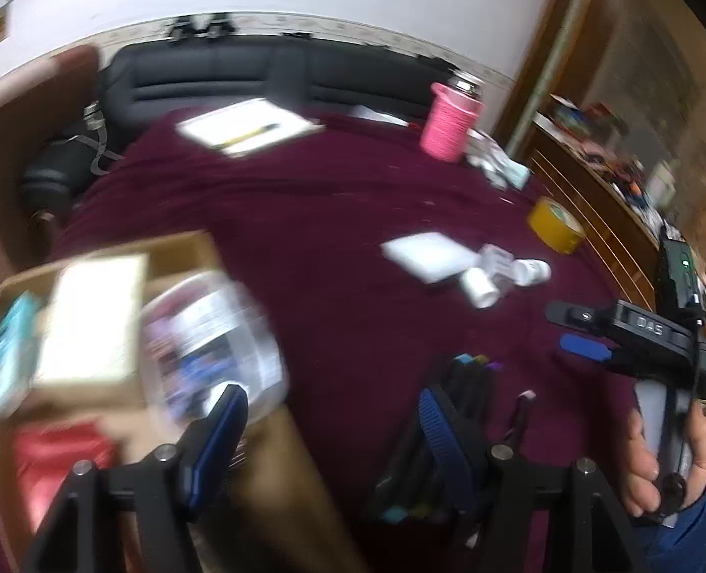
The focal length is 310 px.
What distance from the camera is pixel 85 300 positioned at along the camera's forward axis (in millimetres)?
149

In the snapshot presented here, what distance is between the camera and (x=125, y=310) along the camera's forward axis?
157 millimetres

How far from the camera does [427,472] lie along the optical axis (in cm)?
17.8

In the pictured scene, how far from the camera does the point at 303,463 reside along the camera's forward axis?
0.146 m

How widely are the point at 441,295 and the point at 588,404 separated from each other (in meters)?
0.233

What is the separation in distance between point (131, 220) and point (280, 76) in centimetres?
120.9

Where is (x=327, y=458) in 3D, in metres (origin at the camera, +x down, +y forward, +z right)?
(0.114, 0.183, -0.016)

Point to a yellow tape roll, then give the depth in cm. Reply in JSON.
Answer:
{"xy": [557, 225], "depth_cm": 45.5}

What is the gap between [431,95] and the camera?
1.366m

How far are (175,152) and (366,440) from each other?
445mm

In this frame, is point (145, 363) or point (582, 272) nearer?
point (145, 363)

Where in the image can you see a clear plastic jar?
(214, 341)

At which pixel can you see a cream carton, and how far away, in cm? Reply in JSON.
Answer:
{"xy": [93, 321], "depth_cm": 14.3}

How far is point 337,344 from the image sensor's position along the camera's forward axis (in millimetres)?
244

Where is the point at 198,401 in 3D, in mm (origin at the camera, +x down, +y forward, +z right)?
(60, 142, -82)

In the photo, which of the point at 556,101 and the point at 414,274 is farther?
the point at 556,101

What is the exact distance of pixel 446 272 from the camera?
0.296 meters

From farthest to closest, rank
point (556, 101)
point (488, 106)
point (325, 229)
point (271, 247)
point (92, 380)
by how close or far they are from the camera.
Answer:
point (488, 106)
point (556, 101)
point (325, 229)
point (271, 247)
point (92, 380)

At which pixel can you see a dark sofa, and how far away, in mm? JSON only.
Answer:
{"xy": [235, 79], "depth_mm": 1072}

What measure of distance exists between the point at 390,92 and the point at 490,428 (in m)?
1.534

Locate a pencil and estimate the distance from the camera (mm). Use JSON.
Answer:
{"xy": [252, 134], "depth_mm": 438}

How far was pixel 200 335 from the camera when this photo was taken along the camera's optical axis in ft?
0.529

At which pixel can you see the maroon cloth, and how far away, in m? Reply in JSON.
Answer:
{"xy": [315, 230], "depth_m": 0.327}
